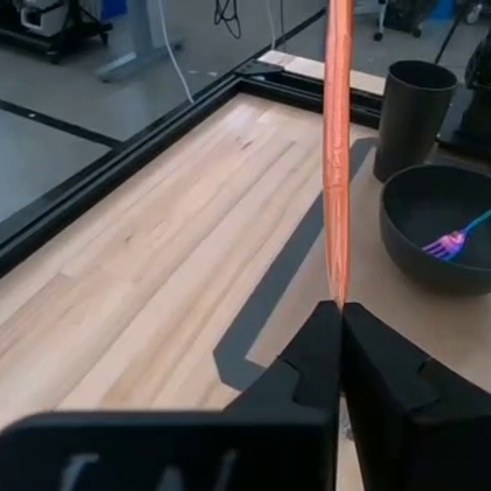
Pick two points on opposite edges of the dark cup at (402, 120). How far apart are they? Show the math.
Actual size ≈ 6.7 cm
Opposite edges: (381, 117), (441, 127)
Size in pixels = √((441 - 381)² + (127 - 117)²) = 61 px
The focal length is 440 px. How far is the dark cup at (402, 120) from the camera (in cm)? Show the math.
Depth = focal length · actual size / size in pixels = 440 · 6.7 / 61 = 48.3 cm
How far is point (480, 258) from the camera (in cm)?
43.8
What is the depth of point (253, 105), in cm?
66.5
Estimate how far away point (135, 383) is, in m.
0.33
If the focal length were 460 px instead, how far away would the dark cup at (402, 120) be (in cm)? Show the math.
Depth = focal length · actual size / size in pixels = 460 · 6.7 / 61 = 50.5 cm
